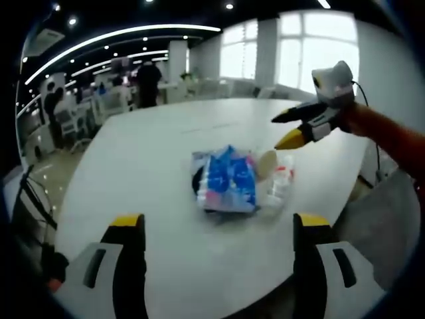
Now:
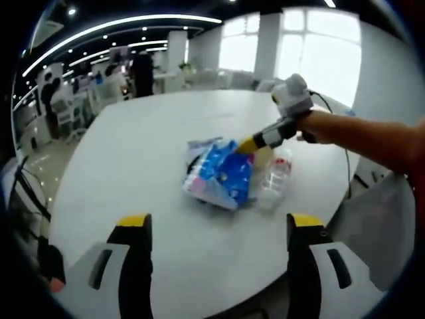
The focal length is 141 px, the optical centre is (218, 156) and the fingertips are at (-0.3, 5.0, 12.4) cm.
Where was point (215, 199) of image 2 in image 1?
[219, 207]
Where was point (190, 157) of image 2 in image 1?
[195, 167]
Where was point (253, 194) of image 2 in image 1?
[257, 202]
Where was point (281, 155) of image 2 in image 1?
[284, 162]
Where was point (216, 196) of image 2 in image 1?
[220, 205]
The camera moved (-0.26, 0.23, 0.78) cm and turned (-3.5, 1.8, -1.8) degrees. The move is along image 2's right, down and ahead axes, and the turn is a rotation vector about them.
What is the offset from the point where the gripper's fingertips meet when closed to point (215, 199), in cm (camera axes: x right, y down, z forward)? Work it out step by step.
Same point in image 1: (219, 207)
Lens distortion: small
With the camera's turn undone = (219, 207) rotated by (3.5, -1.8, 1.8) degrees = (213, 197)
Shift in x = 213 − 215 = -2 px, too small to triangulate
Estimated depth ≈ 21.9 cm
Right of the camera ≈ -0.4 cm
Down from the camera ≈ 6.9 cm
Offset = (right, down, depth) − fingertips = (-0.4, 6.9, 21.9) − (-0.3, 5.0, 12.4) = (-0.1, 1.9, 9.5) cm
Between the fingers? no
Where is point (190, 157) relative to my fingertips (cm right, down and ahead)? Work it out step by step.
Same point in image 1: (195, 167)
Lens distortion: small
With the camera's turn undone = (195, 167) rotated by (3.5, -1.8, 1.8) degrees = (190, 158)
Shift in y = 158 − 157 = 1 px, too small to triangulate
Estimated depth ≈ 34.8 cm
Right of the camera = (x − centre x) × depth ÷ focal length = (190 − 218) × 34.8 ÷ 141 = -6.9 cm
Down from the camera = (y − centre y) × depth ÷ focal length = (157 − 156) × 34.8 ÷ 141 = 0.2 cm
Offset = (right, down, depth) − fingertips = (-6.9, 0.2, 34.8) − (-0.3, 5.0, 12.4) = (-6.6, -4.8, 22.4) cm
Between the fingers? no
